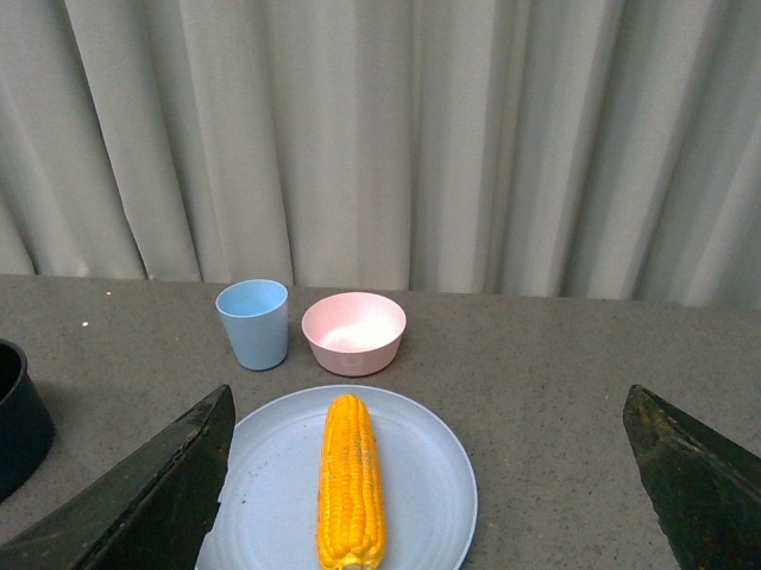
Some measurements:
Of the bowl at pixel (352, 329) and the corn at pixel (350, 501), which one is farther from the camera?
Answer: the bowl
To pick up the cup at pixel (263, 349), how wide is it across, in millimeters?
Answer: 67 mm
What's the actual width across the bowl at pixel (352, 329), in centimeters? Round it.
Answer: 11 cm
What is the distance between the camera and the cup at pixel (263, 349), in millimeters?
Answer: 529 mm
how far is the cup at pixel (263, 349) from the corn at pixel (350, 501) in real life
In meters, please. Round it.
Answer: 0.24 m
